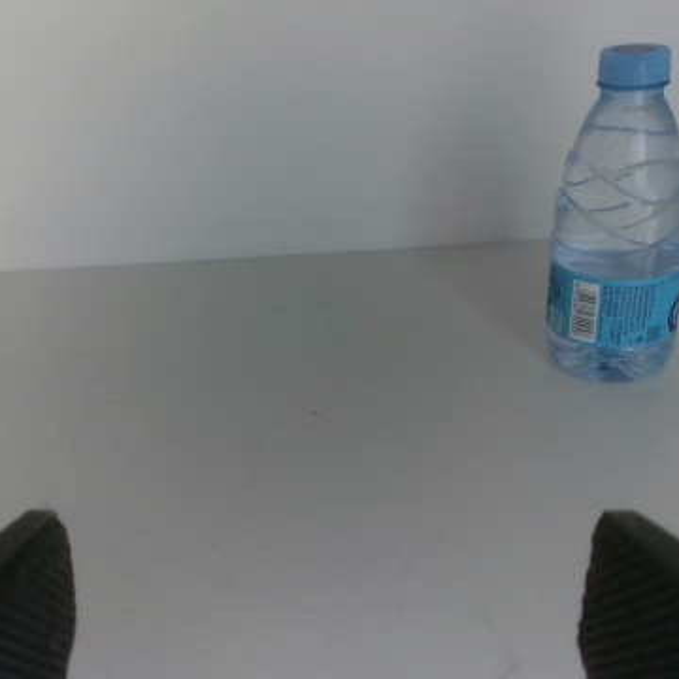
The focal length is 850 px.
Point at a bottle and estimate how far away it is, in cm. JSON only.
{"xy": [619, 236], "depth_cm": 40.6}
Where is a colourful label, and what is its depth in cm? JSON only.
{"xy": [612, 314], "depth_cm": 41.8}
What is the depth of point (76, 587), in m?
0.347
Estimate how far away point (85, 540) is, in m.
0.373
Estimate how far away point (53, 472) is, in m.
0.421
